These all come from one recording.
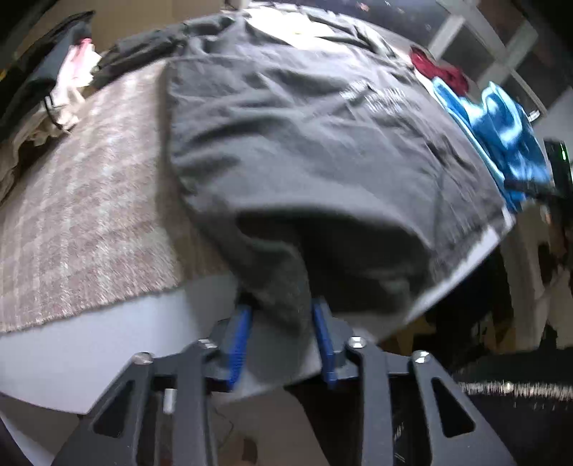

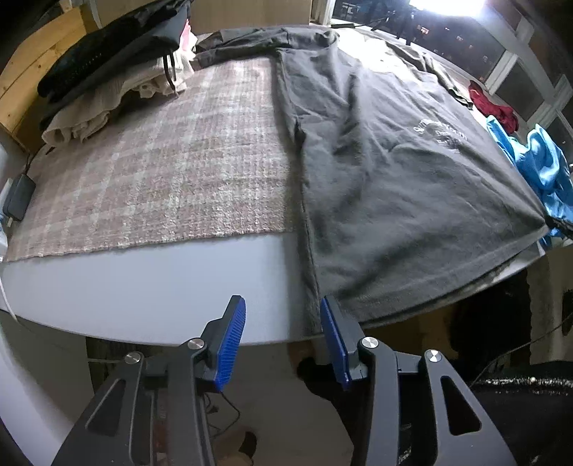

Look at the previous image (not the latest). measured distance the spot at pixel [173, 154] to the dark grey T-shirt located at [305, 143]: 0.084 m
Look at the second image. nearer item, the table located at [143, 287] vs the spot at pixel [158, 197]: the table located at [143, 287]
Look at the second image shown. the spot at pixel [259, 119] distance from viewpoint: 0.175 m
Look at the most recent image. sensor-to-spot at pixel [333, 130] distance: 0.170 m
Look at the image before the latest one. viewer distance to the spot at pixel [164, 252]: 0.109 m
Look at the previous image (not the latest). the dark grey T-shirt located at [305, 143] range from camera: 0.128 m
